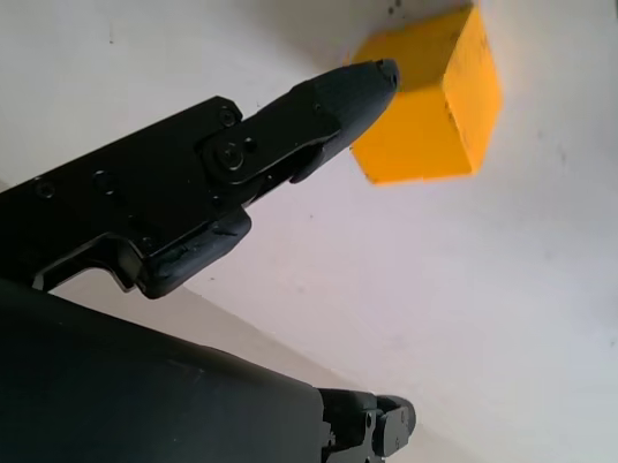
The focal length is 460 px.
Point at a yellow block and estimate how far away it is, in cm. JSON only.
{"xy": [432, 133], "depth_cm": 16.6}
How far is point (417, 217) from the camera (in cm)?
29.1
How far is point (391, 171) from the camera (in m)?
0.195
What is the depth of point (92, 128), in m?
0.371
